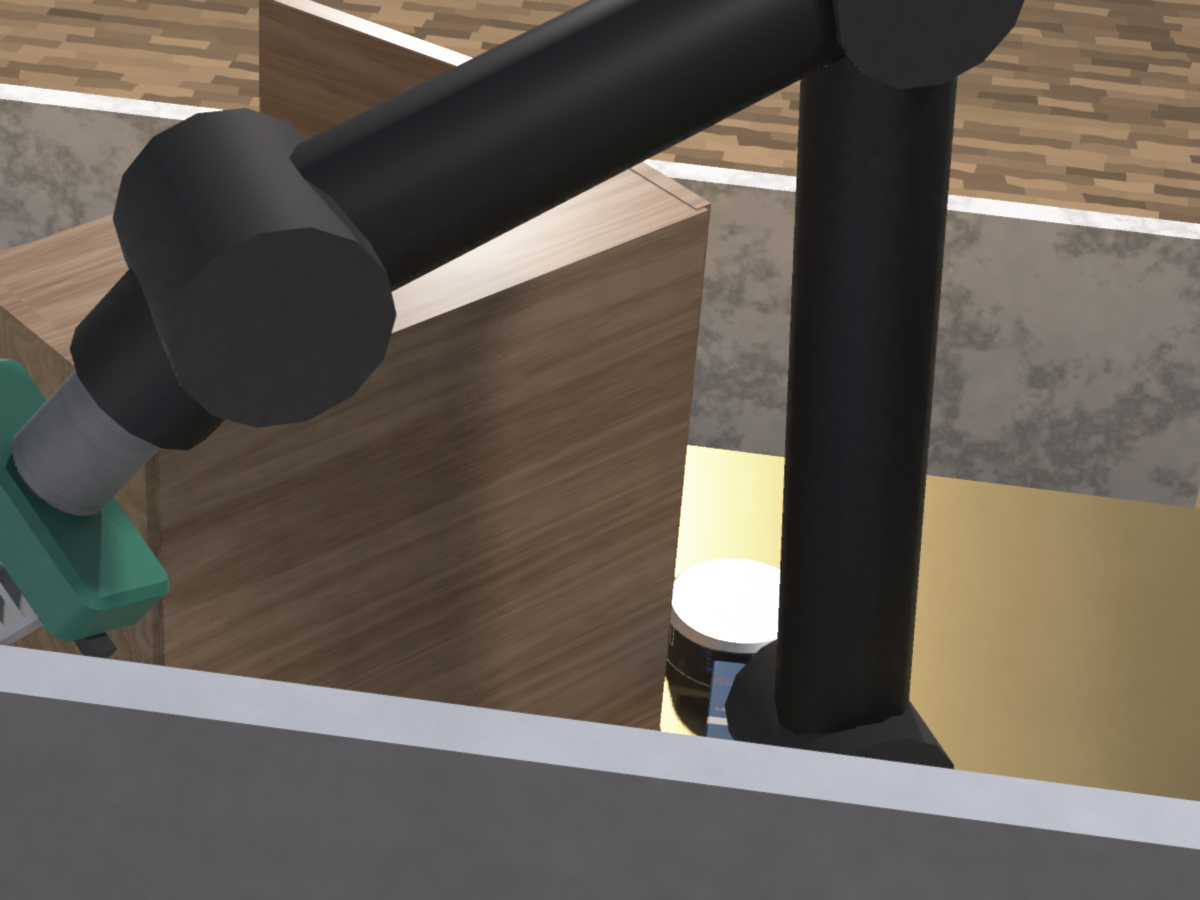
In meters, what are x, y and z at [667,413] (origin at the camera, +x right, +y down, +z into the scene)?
(0.034, -0.018, 1.451)

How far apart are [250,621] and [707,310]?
68.1cm

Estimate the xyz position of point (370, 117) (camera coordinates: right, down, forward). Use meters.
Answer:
(-0.085, -0.123, 1.075)

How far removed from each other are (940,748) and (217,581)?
355mm

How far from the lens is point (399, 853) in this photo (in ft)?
2.717

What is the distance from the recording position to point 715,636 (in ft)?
5.240

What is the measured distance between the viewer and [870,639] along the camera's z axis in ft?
4.395

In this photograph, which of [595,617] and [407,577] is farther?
[595,617]

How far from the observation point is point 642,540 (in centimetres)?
148.8

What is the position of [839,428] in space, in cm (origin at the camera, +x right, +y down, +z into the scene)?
(10.5, -0.9, 126.9)

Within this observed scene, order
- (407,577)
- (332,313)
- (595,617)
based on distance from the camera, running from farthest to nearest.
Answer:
(595,617)
(407,577)
(332,313)

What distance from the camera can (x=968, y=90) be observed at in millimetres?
4126

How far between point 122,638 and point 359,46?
384 mm

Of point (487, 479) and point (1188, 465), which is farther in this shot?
point (1188, 465)

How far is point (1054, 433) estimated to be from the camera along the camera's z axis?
1.954m

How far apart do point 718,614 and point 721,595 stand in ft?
0.058

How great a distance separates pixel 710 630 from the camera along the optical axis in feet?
5.254

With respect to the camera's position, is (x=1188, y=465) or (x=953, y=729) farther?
(x=1188, y=465)

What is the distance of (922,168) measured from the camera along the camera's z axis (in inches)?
47.08

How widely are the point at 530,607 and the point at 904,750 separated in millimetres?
206

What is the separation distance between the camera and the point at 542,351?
136.3 centimetres

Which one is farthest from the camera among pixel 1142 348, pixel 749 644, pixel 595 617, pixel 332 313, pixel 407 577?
pixel 1142 348

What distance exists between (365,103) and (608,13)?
0.465 m
